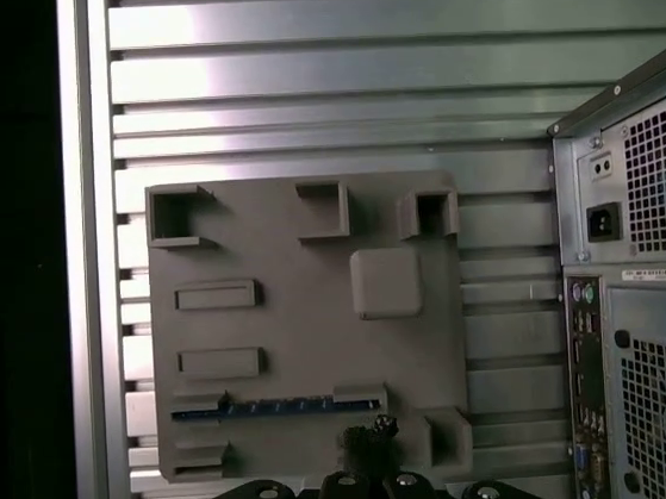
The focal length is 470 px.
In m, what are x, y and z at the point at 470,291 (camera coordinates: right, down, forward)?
(0.098, 0.030, 0.338)

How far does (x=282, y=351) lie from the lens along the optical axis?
327mm

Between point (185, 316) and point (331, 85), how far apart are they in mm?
194

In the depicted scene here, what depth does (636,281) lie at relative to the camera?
0.813 ft

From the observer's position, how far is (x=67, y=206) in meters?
0.337

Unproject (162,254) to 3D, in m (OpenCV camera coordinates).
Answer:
(-0.118, 0.003, 0.329)

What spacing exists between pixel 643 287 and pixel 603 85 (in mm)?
179

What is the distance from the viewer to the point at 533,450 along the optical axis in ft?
1.088

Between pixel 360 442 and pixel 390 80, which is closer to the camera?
pixel 360 442

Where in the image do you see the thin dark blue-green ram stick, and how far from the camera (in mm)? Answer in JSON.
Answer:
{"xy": [271, 409], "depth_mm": 306}

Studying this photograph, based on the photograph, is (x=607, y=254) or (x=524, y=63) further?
(x=524, y=63)

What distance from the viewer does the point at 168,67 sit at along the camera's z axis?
0.344 metres

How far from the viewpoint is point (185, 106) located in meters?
0.343

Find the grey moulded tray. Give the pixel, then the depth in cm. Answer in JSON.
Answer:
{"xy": [304, 328], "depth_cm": 32.7}

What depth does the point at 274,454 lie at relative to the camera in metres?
0.323

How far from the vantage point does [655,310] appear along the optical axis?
0.236 m

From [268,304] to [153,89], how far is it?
17.6 centimetres

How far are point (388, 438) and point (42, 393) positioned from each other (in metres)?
1.198

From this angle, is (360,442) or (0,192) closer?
(360,442)
